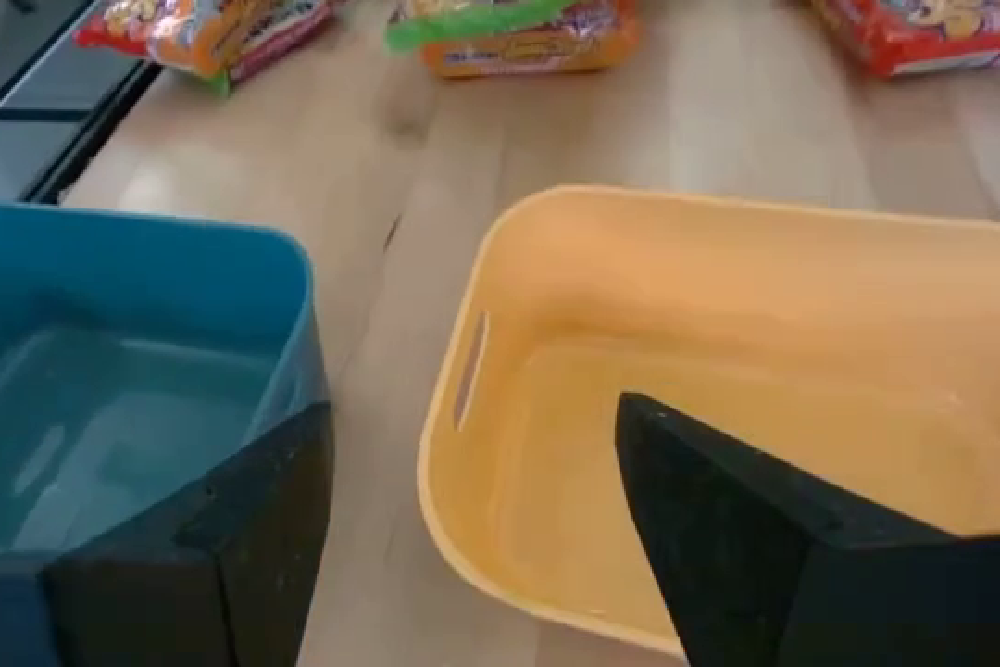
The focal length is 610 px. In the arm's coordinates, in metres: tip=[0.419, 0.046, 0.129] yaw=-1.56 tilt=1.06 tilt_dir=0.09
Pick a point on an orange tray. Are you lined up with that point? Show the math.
Orange tray: at (712, 352)
Where the gripper would land, going straight down: (493, 630)
Gap right in the image: about 0.099 m
Gap up in the image: about 0.100 m
Image right, in the arm's axes = (cos(yaw), sin(yaw)) = (cos(-1.56), sin(-1.56)) = (0.011, -1.000)
Image up, in the arm's axes = (-sin(yaw), cos(yaw)) = (1.000, 0.011)
Move = gap right * image right + gap up * image up = 0.099 * (0.011, -1.000) + 0.100 * (1.000, 0.011) = (0.101, -0.098) m
Target = tip + move = (0.419, 0.046) + (0.101, -0.098) = (0.520, -0.052) m
Length of the move = sqrt(0.101^2 + (-0.098)^2) = 0.141 m
Lined up (within 0.02 m)? 0.141 >= 0.02, so no
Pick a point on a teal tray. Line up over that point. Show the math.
Teal tray: at (62, 371)
Where the gripper would land, going straight down: (493, 630)
Gap right in the image: about -0.206 m
Gap up in the image: about 0.123 m
Image right, in the arm's axes = (cos(yaw), sin(yaw)) = (cos(-1.56), sin(-1.56)) = (0.011, -1.000)
Image up, in the arm's axes = (-sin(yaw), cos(yaw)) = (1.000, 0.011)
Move = gap right * image right + gap up * image up = -0.206 * (0.011, -1.000) + 0.123 * (1.000, 0.011) = (0.121, 0.207) m
Target = tip + move = (0.419, 0.046) + (0.121, 0.207) = (0.540, 0.253) m
Length of the move = sqrt(0.121^2 + 0.207^2) = 0.240 m
Already lined up (within 0.02 m)? 0.240 >= 0.02, so no
